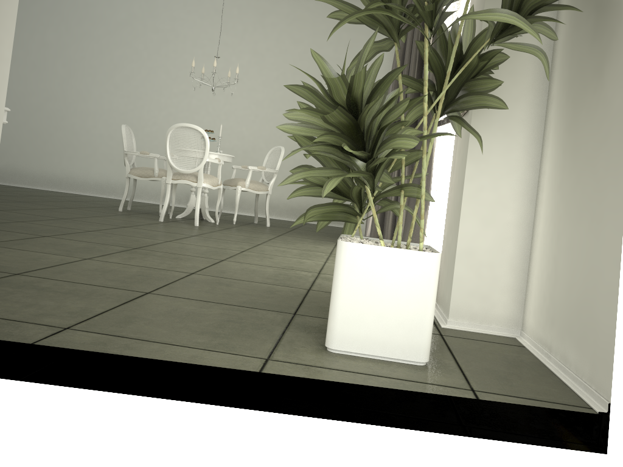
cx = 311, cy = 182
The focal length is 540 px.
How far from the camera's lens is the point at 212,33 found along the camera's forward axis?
9.02 meters

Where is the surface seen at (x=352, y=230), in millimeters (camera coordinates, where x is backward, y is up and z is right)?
(-2117, -187, 162)

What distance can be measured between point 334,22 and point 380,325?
7.79 meters

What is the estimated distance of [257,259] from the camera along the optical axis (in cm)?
363

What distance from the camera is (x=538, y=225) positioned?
219cm

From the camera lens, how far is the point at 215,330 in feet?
5.87

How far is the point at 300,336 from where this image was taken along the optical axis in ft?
6.04

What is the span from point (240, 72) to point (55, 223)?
5.16 m

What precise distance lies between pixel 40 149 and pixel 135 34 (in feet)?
8.43

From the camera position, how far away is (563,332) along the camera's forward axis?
1800 millimetres

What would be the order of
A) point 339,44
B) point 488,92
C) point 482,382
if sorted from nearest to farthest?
1. point 482,382
2. point 488,92
3. point 339,44

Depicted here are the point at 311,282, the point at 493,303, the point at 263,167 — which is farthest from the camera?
the point at 263,167

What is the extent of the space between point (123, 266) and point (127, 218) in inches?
116

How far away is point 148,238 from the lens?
4.12 metres

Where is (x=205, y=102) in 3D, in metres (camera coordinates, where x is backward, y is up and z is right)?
(-8.99, 1.35, -1.78)

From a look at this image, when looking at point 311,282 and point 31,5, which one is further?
point 31,5

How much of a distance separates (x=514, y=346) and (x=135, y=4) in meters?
8.84

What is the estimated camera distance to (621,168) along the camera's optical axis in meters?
1.53

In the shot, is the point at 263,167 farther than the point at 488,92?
Yes

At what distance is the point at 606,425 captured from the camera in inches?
56.7

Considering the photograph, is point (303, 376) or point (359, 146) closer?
point (303, 376)

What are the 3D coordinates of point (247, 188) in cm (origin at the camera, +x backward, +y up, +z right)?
(-663, -7, -78)

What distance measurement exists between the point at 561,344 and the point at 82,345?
151cm
